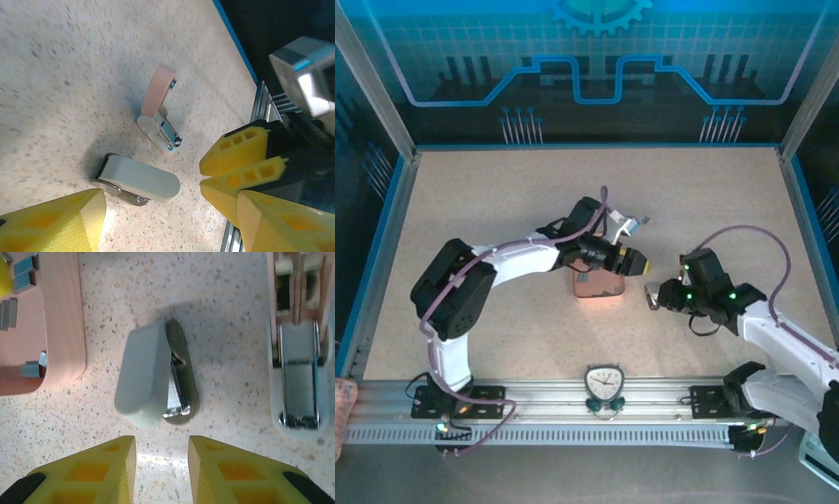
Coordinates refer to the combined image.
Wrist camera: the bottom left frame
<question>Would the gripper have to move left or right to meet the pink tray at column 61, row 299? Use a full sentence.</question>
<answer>Relative to my fingers, the pink tray at column 61, row 299 is on my left.</answer>
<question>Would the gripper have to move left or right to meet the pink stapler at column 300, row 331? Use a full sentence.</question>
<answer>Relative to my fingers, the pink stapler at column 300, row 331 is on my right.</answer>
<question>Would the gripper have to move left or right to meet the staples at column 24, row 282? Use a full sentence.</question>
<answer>Relative to my fingers, the staples at column 24, row 282 is on my left.</answer>
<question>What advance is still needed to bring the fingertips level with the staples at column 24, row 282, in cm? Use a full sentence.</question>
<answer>The approach-axis offset between the TCP and the staples at column 24, row 282 is 15.7 cm.</answer>
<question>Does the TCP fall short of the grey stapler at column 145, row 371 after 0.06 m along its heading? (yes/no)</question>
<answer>No</answer>
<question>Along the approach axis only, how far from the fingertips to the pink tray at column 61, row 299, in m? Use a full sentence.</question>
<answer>The approach depth from the fingertips to the pink tray at column 61, row 299 is about 0.103 m.</answer>
